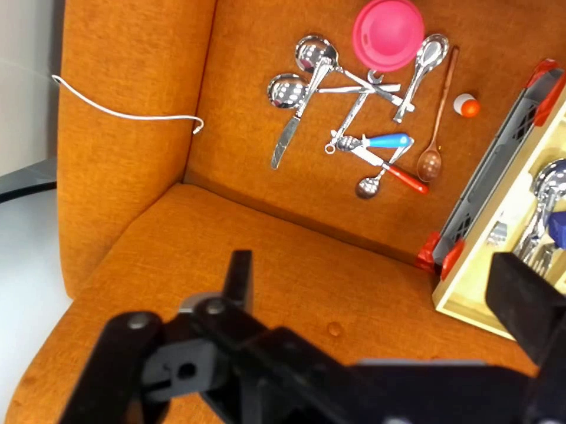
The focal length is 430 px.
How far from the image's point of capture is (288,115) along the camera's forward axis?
2.707ft

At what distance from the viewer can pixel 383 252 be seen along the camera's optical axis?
913 mm

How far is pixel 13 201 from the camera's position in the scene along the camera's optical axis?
1.117 meters

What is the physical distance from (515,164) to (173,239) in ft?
1.924

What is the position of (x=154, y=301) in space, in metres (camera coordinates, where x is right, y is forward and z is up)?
(-0.201, 0.682, -0.140)

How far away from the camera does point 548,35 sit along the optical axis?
717mm

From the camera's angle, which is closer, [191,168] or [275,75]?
[275,75]

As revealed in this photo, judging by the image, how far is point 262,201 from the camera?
914 millimetres

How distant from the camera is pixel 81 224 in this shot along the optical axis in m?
0.827

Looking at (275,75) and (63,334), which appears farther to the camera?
(275,75)

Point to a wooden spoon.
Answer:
[439,111]

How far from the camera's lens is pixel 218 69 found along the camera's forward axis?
0.821 m

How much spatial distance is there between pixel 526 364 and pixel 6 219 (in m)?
1.165

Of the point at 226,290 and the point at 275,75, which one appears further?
the point at 275,75

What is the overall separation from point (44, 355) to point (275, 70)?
0.593 meters

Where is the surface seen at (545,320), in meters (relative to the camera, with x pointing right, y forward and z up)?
(0.076, 0.124, -0.032)

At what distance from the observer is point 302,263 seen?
2.613ft

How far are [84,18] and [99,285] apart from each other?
16.44 inches

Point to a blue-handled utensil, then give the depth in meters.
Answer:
[389,141], 0.807 meters
